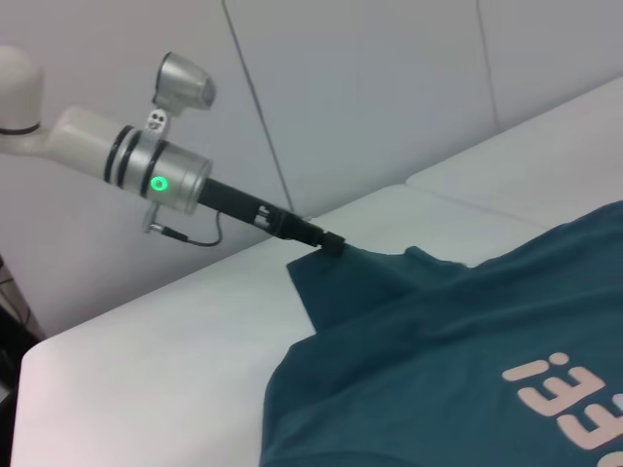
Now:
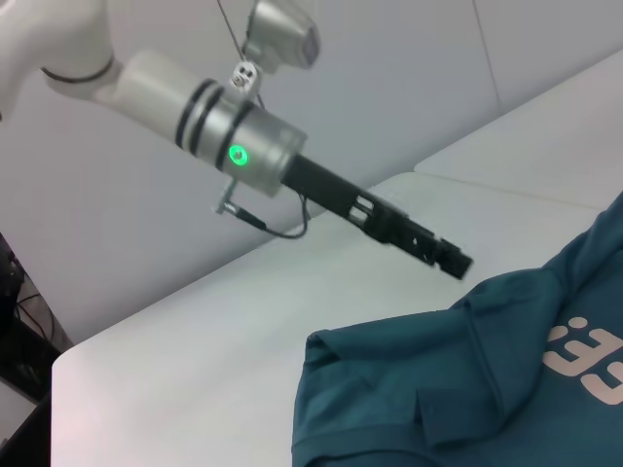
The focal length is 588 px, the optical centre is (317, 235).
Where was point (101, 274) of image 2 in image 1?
[79, 267]
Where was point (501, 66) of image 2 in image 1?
[501, 84]
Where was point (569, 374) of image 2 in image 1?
[548, 411]
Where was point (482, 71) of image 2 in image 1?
[481, 87]
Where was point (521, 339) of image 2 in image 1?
[501, 369]
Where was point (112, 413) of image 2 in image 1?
[77, 414]
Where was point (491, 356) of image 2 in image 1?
[469, 385]
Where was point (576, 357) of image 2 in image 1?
[556, 394]
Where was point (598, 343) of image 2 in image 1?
[578, 381]
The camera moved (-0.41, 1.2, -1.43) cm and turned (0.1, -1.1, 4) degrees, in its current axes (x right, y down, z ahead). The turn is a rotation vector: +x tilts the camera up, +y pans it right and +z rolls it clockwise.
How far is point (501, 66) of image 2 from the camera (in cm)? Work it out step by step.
In image 1: (501, 84)
Lens distortion: small
Corrected for the turn = (501, 84) rotated by (-0.1, 1.1, -4) degrees = (502, 71)
Parallax in y = 71 − 66 = 5 px, too small to triangulate
Depth by eye ≈ 98.9 cm
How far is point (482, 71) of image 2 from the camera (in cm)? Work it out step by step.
In image 1: (481, 87)
Lens distortion: small
Corrected for the turn = (481, 87) rotated by (-0.1, 1.1, -4) degrees = (482, 76)
Parallax in y = 76 − 71 = 5 px, too small to triangulate
Depth by eye ≈ 97.7 cm
